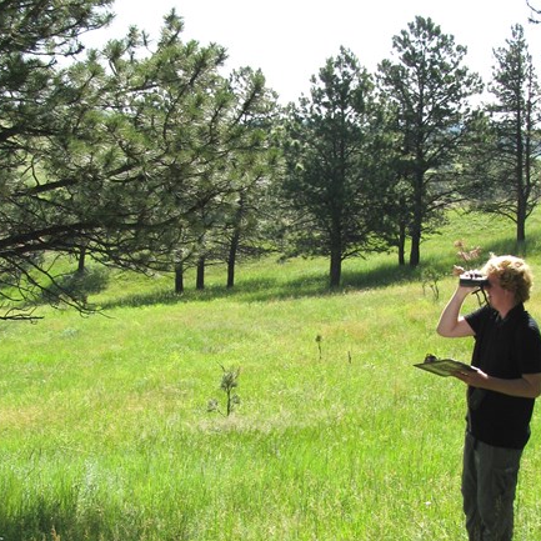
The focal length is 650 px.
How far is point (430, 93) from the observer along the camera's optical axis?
118ft

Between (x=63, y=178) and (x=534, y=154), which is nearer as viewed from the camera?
(x=63, y=178)

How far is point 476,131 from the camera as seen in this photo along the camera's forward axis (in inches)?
1424

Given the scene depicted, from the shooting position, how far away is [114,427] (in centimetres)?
995

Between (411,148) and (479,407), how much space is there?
35.1 m

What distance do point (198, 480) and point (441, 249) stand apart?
38152 mm

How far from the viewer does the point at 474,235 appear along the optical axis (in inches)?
1786

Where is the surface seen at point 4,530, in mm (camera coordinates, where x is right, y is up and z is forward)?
(-2044, -1997, 4985)

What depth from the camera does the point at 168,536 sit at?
4807 millimetres

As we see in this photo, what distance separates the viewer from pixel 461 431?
748cm

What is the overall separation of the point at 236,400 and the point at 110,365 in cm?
883

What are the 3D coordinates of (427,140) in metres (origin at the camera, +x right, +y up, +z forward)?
(9.02, 7.44, 37.34)

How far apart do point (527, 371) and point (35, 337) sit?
23875mm

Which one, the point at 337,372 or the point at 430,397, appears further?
the point at 337,372

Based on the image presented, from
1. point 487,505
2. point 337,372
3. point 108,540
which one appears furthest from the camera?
point 337,372

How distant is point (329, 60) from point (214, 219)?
30088mm

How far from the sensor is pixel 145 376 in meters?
15.4

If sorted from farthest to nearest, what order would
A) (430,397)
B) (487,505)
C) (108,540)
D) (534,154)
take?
(534,154), (430,397), (108,540), (487,505)

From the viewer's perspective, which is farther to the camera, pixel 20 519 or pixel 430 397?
pixel 430 397

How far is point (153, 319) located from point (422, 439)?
20.9m

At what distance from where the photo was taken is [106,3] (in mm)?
5377

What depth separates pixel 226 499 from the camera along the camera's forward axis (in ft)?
18.2

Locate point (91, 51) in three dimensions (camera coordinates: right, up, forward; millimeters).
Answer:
(-1444, 1767, 5351)
